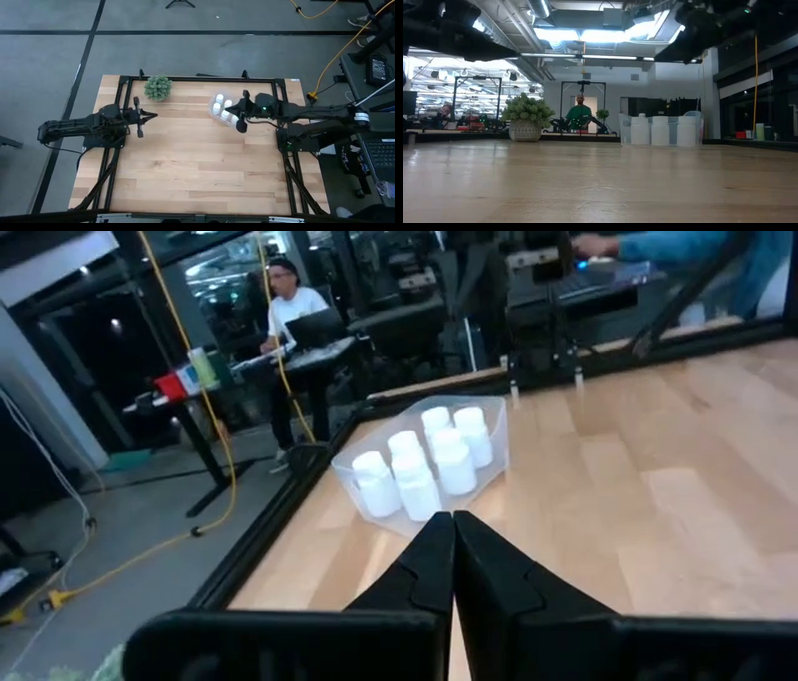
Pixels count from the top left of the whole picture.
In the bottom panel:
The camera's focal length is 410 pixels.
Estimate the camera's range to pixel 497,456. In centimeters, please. 48.3
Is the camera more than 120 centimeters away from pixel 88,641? yes
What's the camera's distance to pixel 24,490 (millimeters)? 3688
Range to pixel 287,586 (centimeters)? 42.8
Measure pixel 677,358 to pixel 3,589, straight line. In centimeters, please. 371.8
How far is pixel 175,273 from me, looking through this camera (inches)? 142.3
